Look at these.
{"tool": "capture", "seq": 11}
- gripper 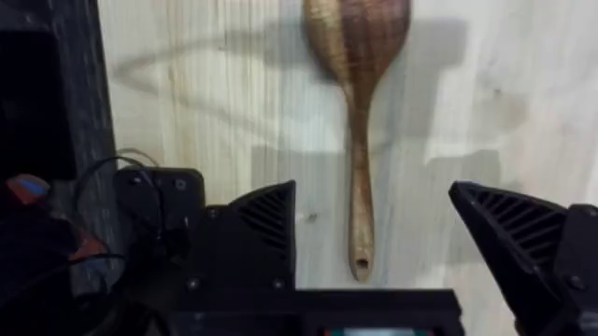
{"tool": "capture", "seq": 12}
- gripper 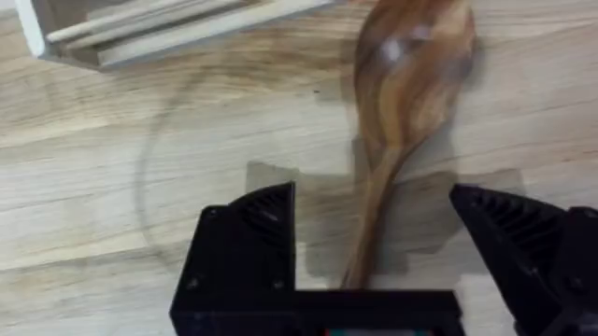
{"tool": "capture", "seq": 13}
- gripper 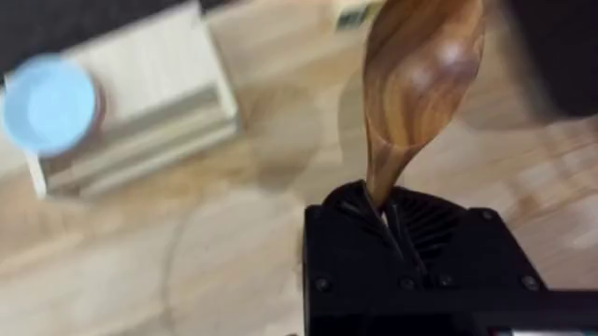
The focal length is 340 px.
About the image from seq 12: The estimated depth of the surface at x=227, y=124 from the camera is 0.236 meters.
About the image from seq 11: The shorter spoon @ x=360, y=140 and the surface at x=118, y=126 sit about 0.184 meters from each other.
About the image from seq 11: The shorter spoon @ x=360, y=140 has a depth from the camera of 0.250 meters.
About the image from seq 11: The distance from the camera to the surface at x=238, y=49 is 0.244 meters.
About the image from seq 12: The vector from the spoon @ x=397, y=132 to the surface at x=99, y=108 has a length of 0.207 meters.
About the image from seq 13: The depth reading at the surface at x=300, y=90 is 0.360 meters.
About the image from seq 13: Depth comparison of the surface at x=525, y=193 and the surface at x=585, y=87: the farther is the surface at x=525, y=193.
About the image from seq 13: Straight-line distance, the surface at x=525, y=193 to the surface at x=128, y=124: 0.387 meters.
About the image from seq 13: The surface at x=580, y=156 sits 0.345 meters from the camera.
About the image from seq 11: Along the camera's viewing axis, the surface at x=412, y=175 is 0.256 meters out.
